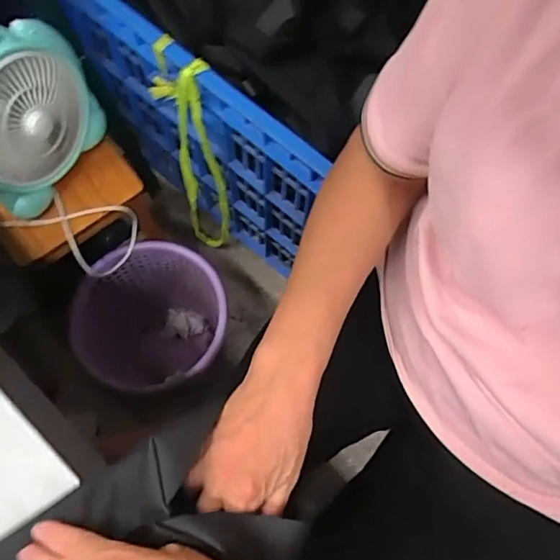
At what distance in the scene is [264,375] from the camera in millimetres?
391

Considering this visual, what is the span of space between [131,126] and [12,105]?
381 mm

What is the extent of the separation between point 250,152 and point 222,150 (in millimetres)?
78

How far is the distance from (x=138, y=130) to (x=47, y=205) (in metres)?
0.331

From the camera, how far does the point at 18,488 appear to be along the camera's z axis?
1.298 feet

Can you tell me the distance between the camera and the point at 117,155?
858 mm

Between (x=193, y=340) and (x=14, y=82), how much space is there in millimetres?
648

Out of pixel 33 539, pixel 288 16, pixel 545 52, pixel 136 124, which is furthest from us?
pixel 136 124

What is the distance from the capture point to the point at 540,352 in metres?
0.313

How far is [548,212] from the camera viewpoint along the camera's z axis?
26.7 centimetres

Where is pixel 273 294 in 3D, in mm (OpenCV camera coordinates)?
(-16, 35, 1217)

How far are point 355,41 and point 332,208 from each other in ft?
1.376

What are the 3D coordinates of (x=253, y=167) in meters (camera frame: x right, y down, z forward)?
(-0.044, -0.183, 0.842)

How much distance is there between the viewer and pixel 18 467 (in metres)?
0.401

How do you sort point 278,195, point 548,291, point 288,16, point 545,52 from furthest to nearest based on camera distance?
point 278,195 > point 288,16 > point 548,291 > point 545,52

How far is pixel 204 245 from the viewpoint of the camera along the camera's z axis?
1199mm

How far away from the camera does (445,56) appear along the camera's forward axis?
0.969ft

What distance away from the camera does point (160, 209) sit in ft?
4.080

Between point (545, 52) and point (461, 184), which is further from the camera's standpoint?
point (461, 184)

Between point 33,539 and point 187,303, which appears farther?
point 187,303

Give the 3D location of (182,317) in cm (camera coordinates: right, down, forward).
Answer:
(-21.7, 8.3, 115.6)

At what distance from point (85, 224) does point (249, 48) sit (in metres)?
0.360

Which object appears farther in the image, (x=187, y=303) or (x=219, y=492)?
(x=187, y=303)
